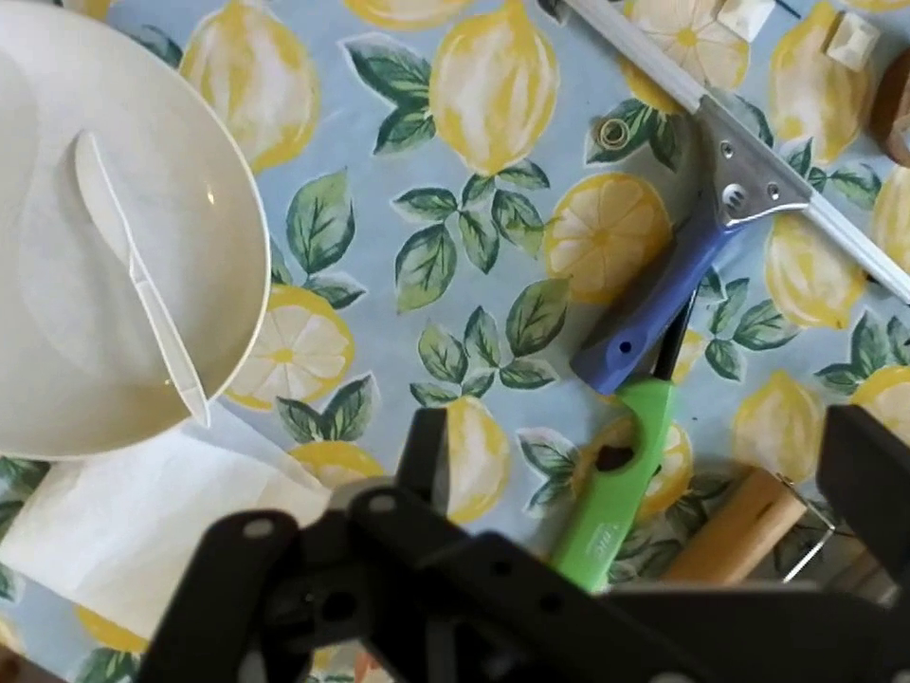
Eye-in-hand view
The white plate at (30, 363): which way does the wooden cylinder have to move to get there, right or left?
left
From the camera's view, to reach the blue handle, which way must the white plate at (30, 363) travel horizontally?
right
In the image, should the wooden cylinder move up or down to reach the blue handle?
up
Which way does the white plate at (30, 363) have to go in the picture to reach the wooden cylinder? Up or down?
down
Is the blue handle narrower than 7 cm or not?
yes
